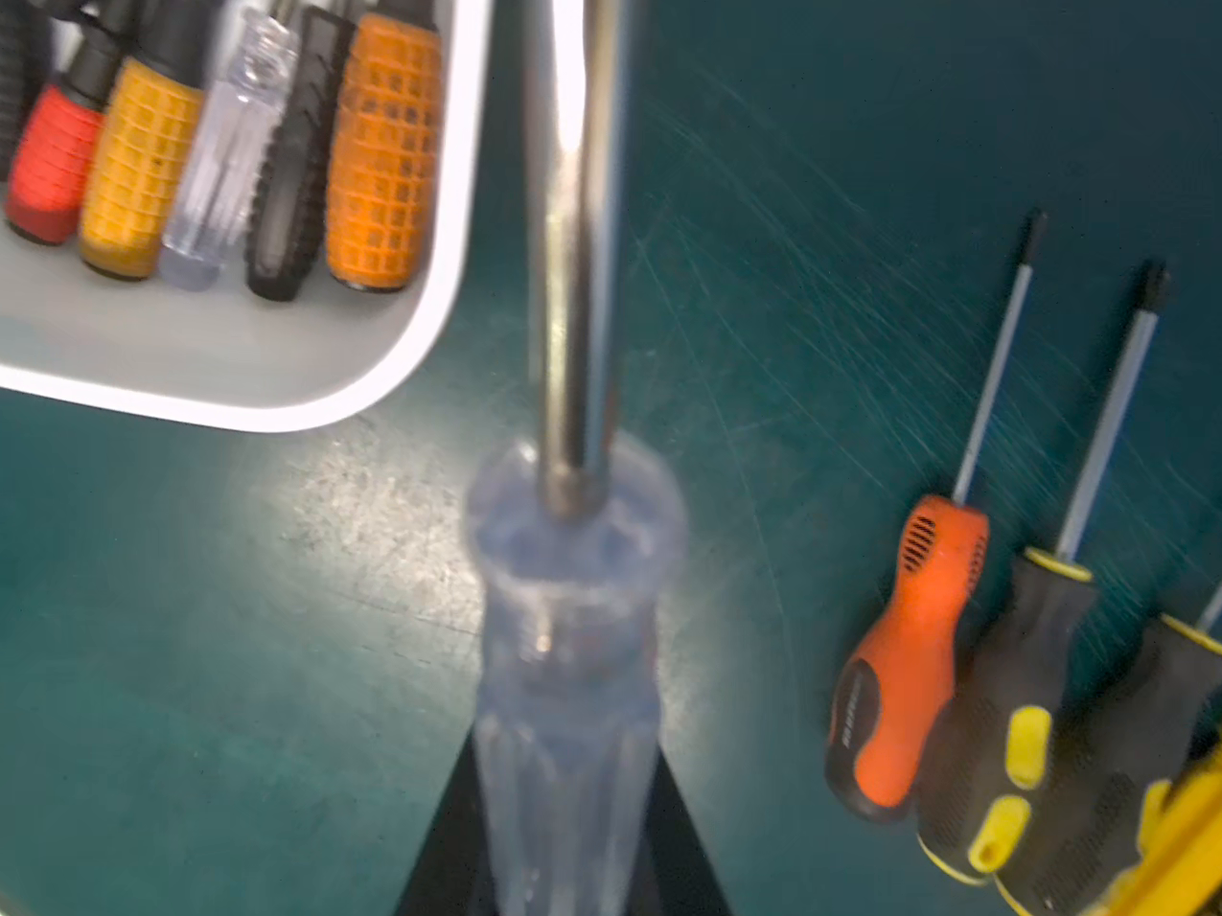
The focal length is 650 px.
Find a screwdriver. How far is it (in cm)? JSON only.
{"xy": [987, 746], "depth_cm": 16.3}
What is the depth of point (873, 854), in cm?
19.8
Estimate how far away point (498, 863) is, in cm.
6.6
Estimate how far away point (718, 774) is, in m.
0.20
